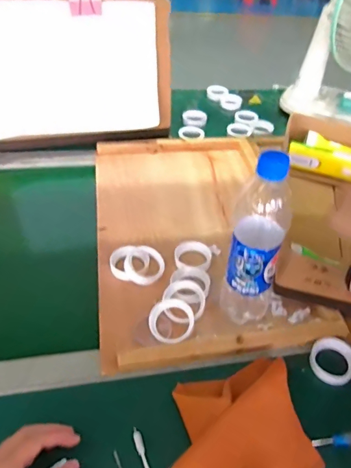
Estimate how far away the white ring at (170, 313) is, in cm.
49.6
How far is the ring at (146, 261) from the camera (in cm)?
56.6
